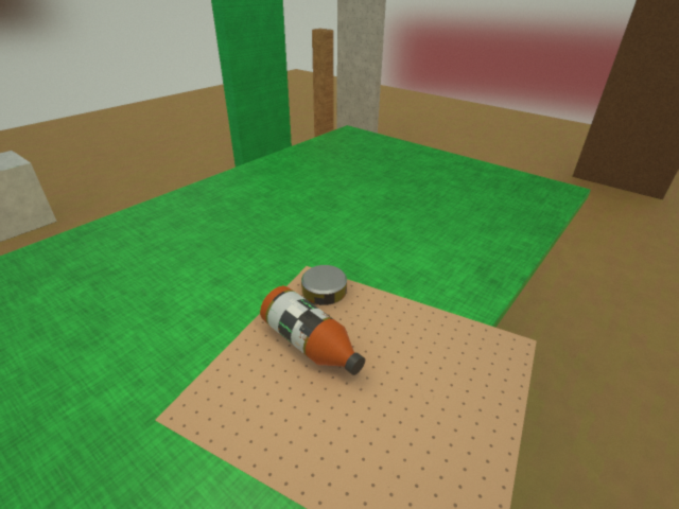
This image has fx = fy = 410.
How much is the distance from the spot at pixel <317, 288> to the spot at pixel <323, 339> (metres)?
about 0.151 m
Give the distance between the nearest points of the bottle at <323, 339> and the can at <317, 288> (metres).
about 0.031 m
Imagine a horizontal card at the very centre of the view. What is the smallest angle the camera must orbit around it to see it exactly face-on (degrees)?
about 55°
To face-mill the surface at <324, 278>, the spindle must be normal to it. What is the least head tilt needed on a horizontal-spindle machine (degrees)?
about 90°
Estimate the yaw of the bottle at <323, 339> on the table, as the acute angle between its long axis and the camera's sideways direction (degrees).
about 44°
